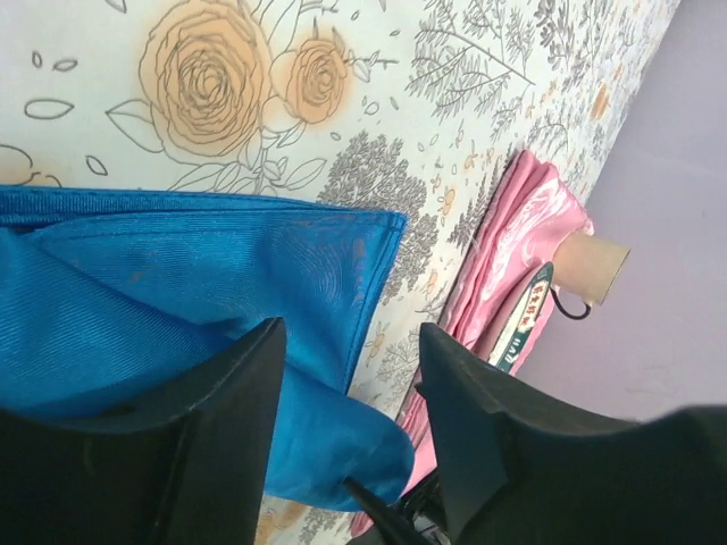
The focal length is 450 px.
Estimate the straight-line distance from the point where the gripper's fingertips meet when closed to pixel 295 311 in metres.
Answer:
0.04

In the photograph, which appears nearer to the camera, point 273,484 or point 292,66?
point 292,66

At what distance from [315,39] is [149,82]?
56 mm

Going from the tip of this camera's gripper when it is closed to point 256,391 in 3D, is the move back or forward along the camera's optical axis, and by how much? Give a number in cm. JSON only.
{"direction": "back", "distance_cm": 4.5}

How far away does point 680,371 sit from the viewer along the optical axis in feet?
2.25

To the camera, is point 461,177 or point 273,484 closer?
point 273,484

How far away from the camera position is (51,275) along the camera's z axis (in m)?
0.10

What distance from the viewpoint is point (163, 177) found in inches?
4.54

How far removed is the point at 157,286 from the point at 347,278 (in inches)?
3.72

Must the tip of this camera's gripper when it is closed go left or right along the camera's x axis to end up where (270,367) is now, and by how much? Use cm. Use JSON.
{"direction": "left", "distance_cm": 2.2}

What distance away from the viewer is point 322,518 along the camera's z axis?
12.76 inches

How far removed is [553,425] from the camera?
65 millimetres

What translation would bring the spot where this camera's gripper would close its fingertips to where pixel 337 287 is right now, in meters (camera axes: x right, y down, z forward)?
(-0.006, -0.013, 0.050)

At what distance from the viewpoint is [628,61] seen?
525 millimetres

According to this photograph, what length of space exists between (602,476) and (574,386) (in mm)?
825

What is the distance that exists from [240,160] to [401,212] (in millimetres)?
110

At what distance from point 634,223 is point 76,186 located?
803mm

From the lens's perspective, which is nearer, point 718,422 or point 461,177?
point 718,422

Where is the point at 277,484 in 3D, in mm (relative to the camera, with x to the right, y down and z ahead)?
(-36, 96, 206)

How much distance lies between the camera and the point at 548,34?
285mm

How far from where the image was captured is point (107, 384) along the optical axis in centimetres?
11.3

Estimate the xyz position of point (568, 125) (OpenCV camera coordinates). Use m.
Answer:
(0.205, -0.145, 0.422)

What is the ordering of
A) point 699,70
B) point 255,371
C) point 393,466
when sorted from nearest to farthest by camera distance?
point 255,371
point 393,466
point 699,70

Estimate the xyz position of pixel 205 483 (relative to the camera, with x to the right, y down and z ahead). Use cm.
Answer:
(-2.4, 3.3, 7.0)

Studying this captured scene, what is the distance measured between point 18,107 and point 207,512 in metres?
0.08

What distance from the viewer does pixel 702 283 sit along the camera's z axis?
668 millimetres

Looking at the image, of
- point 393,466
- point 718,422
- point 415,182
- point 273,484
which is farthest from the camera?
point 393,466
